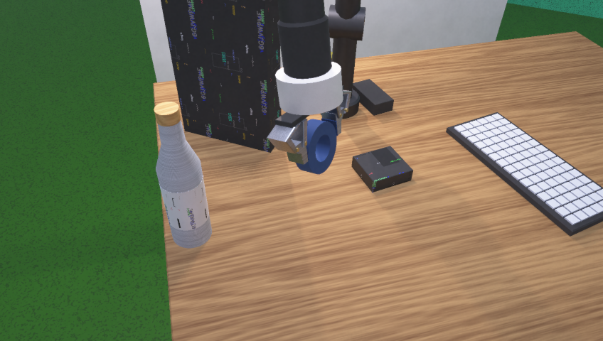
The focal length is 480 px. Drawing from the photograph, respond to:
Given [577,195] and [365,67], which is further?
[365,67]

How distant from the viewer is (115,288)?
1.771m

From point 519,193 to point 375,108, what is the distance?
320 millimetres

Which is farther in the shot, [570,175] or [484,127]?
[484,127]

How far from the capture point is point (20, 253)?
188.6 centimetres

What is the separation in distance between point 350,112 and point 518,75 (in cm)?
44.9

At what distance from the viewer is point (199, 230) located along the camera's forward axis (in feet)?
2.293

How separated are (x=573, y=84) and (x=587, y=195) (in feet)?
1.337

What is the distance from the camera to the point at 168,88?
1055 millimetres

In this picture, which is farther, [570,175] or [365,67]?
[365,67]

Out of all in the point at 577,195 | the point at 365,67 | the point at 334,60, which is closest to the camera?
the point at 577,195

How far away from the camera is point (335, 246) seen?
72.1cm

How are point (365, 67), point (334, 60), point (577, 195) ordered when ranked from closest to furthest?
point (577, 195), point (334, 60), point (365, 67)

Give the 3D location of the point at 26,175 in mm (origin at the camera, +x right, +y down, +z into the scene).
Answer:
(-1291, 22, 2236)

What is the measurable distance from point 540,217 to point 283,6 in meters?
0.566

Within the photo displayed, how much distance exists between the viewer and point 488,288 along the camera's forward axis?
668 mm

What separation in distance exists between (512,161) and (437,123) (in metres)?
0.173

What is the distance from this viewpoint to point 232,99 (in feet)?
2.757

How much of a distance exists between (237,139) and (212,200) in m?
0.154

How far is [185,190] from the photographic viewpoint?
25.16 inches

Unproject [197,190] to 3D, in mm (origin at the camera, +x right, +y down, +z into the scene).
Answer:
(-143, 28, 654)

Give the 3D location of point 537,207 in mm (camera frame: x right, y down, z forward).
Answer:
(388, 60, 782)

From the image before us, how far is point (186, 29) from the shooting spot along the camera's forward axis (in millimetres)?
782
